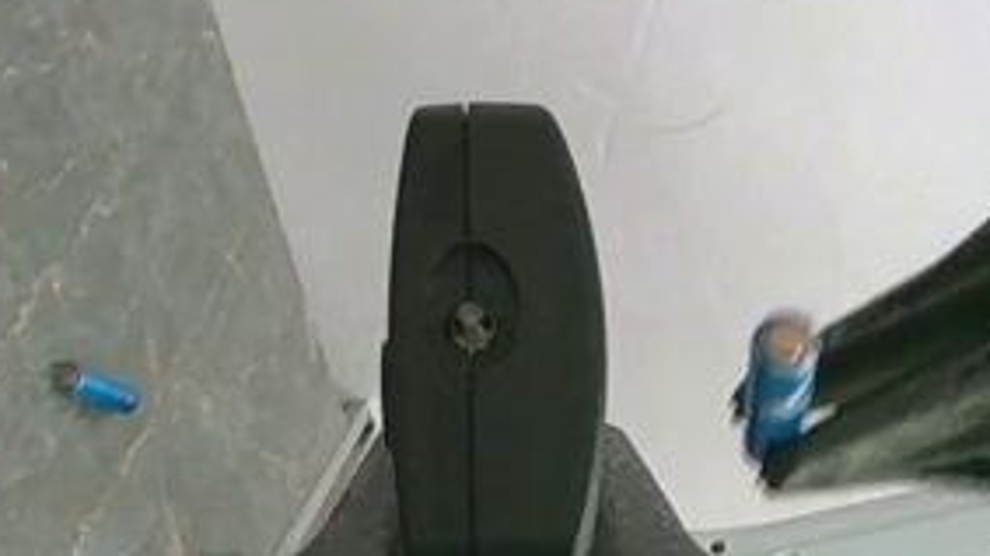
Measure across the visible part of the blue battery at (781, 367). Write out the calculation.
Real size: about 2.3 cm
Endpoints: (781, 312), (781, 445)
Size in pixels = 445 - 312 = 133 px
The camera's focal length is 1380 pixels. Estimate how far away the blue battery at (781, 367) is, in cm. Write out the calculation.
Distance from the camera = focal length * real size / size in pixels = 1380 * 2.3 / 133 = 23.9 cm
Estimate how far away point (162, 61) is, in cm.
64.8
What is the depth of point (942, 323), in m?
0.233
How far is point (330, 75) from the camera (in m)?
0.791
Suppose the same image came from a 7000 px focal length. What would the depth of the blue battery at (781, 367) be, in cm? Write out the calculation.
Distance from the camera = focal length * real size / size in pixels = 7000 * 2.3 / 133 = 121.1 cm
